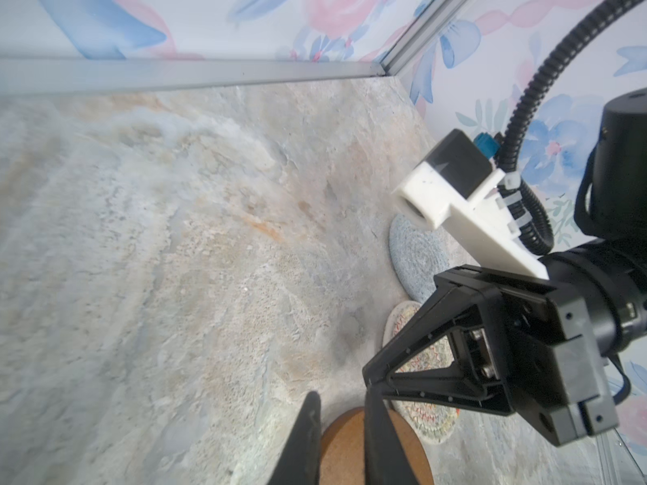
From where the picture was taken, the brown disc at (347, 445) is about 15.2 centimetres away.
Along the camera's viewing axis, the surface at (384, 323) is 22.5 centimetres out.
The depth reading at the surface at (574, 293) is 11.2 centimetres.
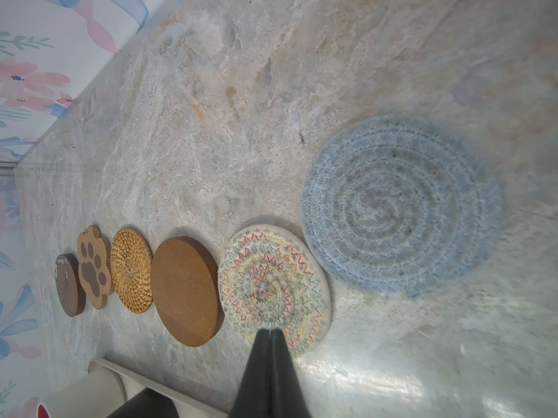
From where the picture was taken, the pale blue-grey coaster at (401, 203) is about 14.3 centimetres away.
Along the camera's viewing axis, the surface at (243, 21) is 19.1 centimetres out.
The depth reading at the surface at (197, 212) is 23.7 centimetres.
